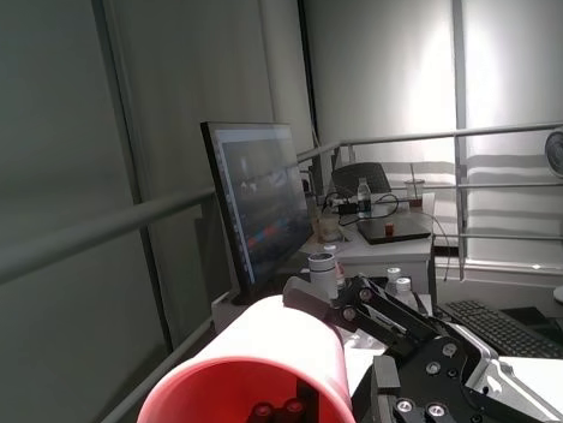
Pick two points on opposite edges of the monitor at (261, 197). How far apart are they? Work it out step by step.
Real size ≈ 34.7 cm
Opposite edges: (244, 124), (278, 267)
Size in the image = √((278 − 244)² + (267 − 124)²) = 147 px
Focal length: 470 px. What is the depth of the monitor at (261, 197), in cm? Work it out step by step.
Distance from the camera = focal length × real size ÷ size in the image = 470 × 34.7 ÷ 147 = 110.9 cm
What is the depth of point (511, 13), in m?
2.59
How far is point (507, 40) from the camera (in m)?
2.64
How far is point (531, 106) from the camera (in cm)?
270.0
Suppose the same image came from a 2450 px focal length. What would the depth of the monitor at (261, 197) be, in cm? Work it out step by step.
Distance from the camera = focal length × real size ÷ size in the image = 2450 × 34.7 ÷ 147 = 578.3 cm
